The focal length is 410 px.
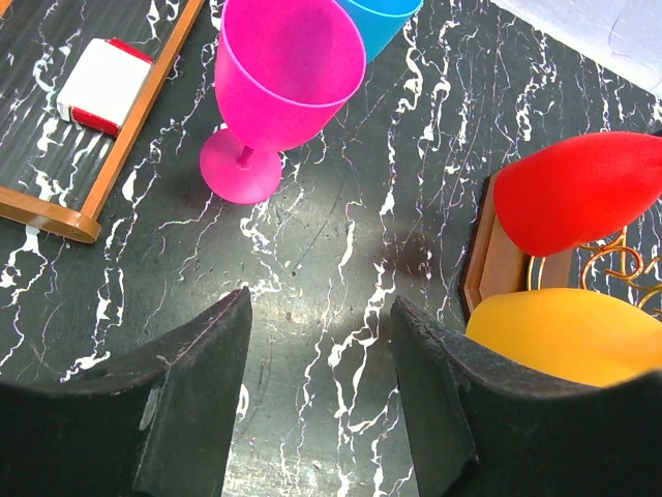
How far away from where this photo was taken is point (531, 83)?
0.551 metres

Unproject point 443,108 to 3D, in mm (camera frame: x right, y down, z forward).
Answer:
(142, -169, 479)

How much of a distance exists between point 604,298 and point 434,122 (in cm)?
29.7

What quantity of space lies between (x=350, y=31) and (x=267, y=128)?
0.077 meters

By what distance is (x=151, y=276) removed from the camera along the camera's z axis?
0.320m

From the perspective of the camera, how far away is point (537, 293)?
25.7cm

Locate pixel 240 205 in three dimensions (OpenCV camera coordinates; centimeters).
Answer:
(-7.4, -4.1, 36.0)

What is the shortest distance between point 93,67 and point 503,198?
34.1cm

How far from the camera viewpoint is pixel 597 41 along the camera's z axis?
1.991 feet

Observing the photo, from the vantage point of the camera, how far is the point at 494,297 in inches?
11.13

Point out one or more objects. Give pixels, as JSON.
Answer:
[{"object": "standing pink glass", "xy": [284, 72]}]

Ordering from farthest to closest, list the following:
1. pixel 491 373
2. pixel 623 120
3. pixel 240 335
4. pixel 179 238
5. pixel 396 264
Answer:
pixel 623 120, pixel 396 264, pixel 179 238, pixel 240 335, pixel 491 373

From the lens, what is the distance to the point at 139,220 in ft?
1.069

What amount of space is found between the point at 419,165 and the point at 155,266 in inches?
11.38

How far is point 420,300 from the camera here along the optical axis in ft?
1.332

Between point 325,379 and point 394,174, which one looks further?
point 394,174

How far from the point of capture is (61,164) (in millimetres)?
313

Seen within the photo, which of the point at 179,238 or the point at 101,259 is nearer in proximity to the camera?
the point at 101,259
